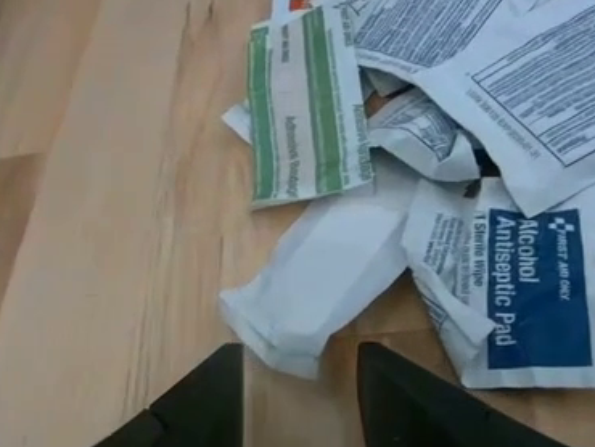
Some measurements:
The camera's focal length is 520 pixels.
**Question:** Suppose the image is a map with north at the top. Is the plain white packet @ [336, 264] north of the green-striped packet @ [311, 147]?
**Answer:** no

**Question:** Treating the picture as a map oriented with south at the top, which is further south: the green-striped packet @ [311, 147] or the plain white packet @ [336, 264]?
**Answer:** the green-striped packet

